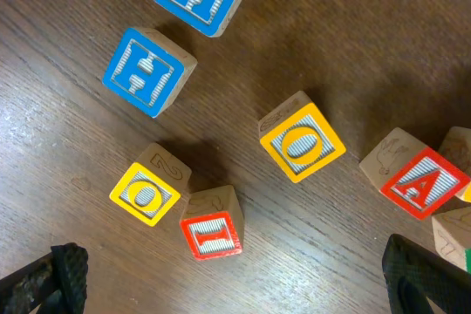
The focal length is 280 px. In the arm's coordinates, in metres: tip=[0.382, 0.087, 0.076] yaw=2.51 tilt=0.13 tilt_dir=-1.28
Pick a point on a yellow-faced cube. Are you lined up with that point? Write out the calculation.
Yellow-faced cube: at (300, 140)
Where the gripper would land: (239, 162)
Offset right in the image ≈ 0.030 m
Offset up in the image ≈ 0.025 m
Image right, in the arm's axes = (cos(yaw), sin(yaw)) = (cos(2.51), sin(2.51)) = (-0.807, 0.590)
Image up, in the arm's axes = (-sin(yaw), cos(yaw)) = (-0.590, -0.807)
Move = offset right × image right + offset up × image up = 0.030 × (-0.807, 0.590) + 0.025 × (-0.590, -0.807) = (-0.039, -0.002) m
Goal = tip + move = (0.382, 0.087) + (-0.039, -0.002) = (0.343, 0.085) m
Distance to move = √((-0.039)² + (-0.002)²) = 0.039 m
Lined up (within 0.02 m)? 0.039 ≥ 0.02, so no
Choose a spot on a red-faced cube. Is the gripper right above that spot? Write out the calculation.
Red-faced cube: at (213, 221)
Where the gripper would land: (239, 162)
Offset right in the image ≈ -0.012 m
Offset up in the image ≈ -0.024 m
Image right, in the arm's axes = (cos(yaw), sin(yaw)) = (cos(2.51), sin(2.51)) = (-0.807, 0.590)
Image up, in the arm's axes = (-sin(yaw), cos(yaw)) = (-0.590, -0.807)
Move = offset right × image right + offset up × image up = -0.012 × (-0.807, 0.590) + (-0.024) × (-0.590, -0.807) = (0.024, 0.012) m
Goal = tip + move = (0.382, 0.087) + (0.024, 0.012) = (0.406, 0.099) m
Distance to move = √(0.024² + 0.012²) = 0.027 m
Lined up (within 0.02 m)? 0.027 ≥ 0.02, so no
